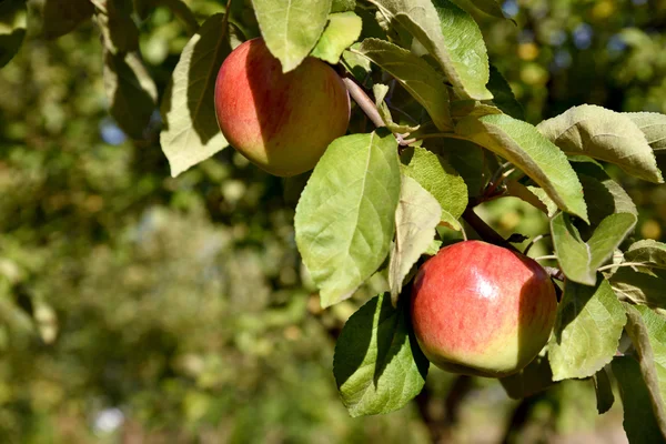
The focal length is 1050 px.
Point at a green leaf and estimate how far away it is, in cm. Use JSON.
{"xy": [350, 212], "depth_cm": 51.3}
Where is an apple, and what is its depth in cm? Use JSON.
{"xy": [482, 309], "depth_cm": 54.9}
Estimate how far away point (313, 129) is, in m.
0.564
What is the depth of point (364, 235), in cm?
50.3
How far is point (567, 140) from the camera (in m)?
0.576
